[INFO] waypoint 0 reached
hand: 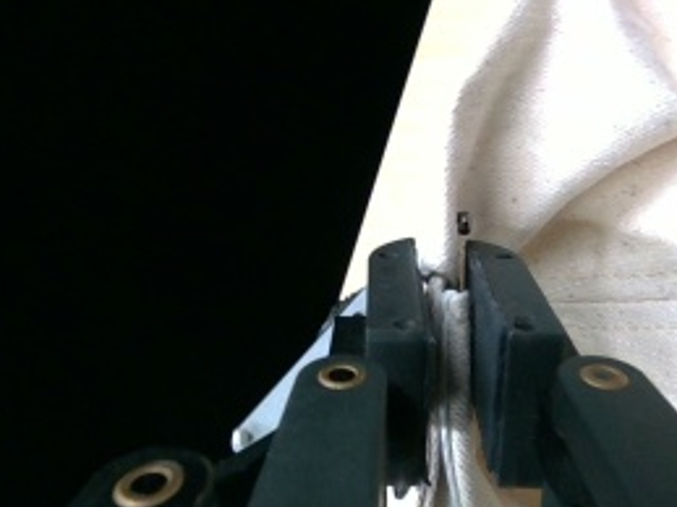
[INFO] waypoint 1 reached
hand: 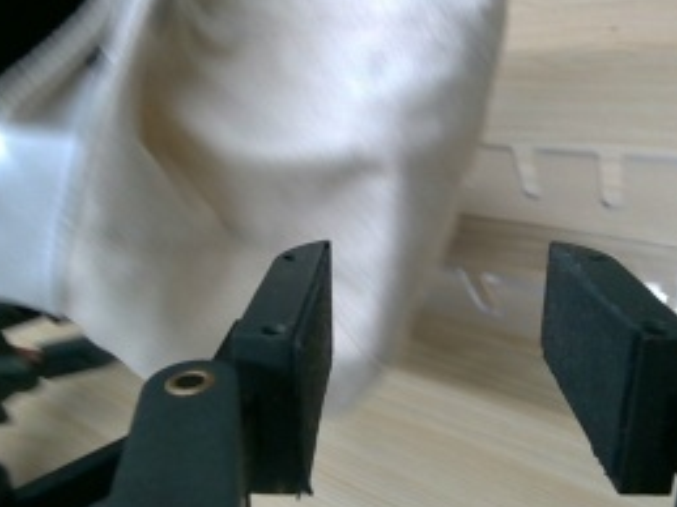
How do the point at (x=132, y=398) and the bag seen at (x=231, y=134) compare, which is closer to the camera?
The bag seen at (x=231, y=134)

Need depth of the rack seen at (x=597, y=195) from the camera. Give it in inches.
Approximately 11.5 in

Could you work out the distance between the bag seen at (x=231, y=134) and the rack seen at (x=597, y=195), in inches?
Approximately 7.9 in

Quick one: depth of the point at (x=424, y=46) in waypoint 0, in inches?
Approximately 24.0 in

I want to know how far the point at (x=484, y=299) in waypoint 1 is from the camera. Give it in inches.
Approximately 11.7 in

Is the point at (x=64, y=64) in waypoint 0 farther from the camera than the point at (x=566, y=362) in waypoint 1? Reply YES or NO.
YES

